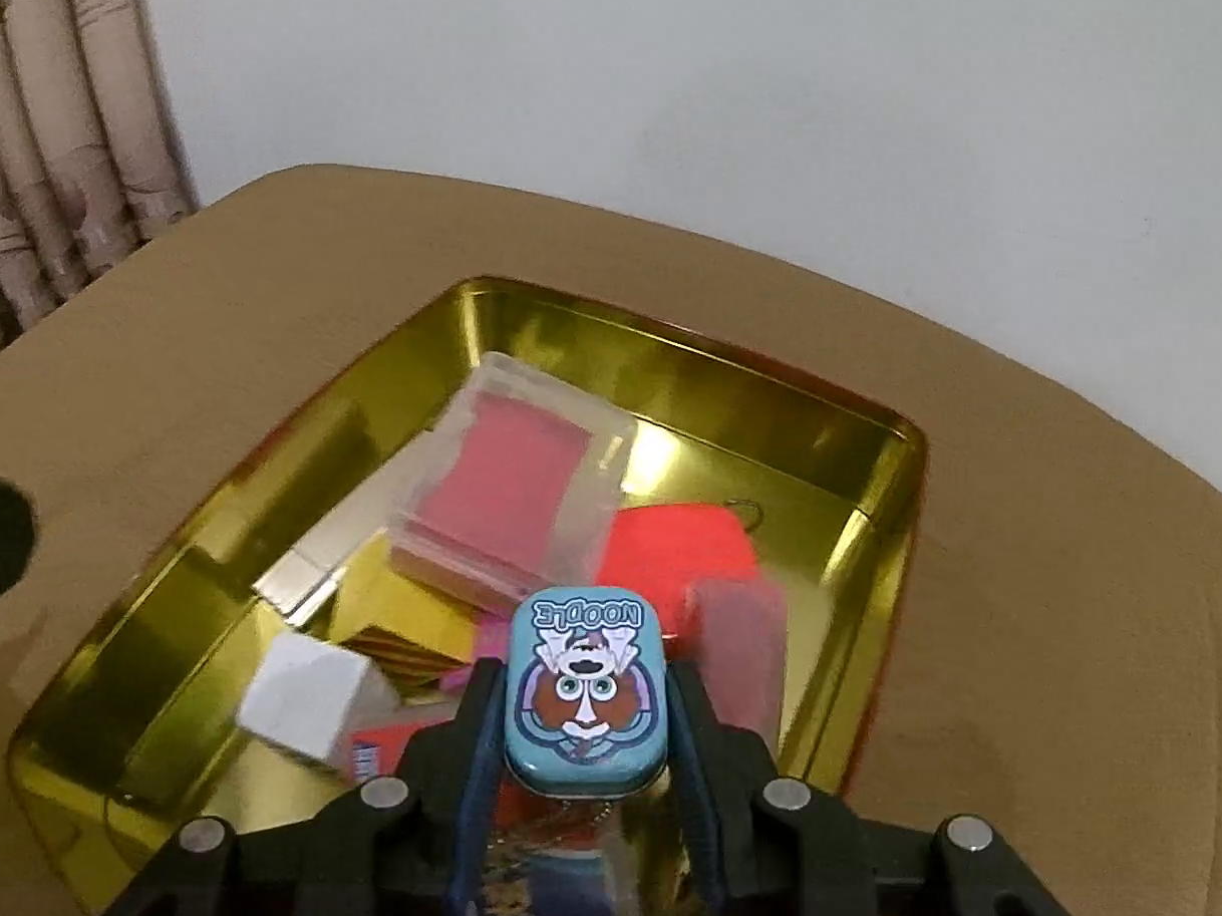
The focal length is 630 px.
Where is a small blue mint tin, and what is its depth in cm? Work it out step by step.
Position in the image: (585, 706)
Edge pixels: (508, 693), (664, 693)
Size in the image = 664 - 508 = 156 px
True size ~ 2.9 cm
Depth = focal length * true size / size in the image = 630 * 2.9 / 156 = 11.7 cm
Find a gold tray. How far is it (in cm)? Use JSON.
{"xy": [128, 747], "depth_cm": 16.4}
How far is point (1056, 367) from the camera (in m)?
0.293
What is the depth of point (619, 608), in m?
0.123
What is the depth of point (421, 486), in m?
0.165
